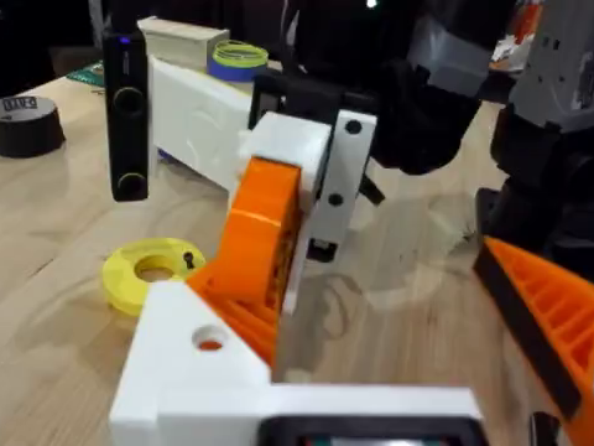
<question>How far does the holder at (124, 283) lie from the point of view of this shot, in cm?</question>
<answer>about 37.1 cm</answer>
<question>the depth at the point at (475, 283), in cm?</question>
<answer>about 45.5 cm</answer>
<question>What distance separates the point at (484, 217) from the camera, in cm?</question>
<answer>about 53.4 cm</answer>
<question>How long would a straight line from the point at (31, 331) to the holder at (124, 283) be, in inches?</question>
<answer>about 3.0 in</answer>
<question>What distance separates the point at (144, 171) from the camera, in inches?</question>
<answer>about 13.1 in</answer>
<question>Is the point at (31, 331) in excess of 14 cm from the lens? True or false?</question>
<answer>true</answer>
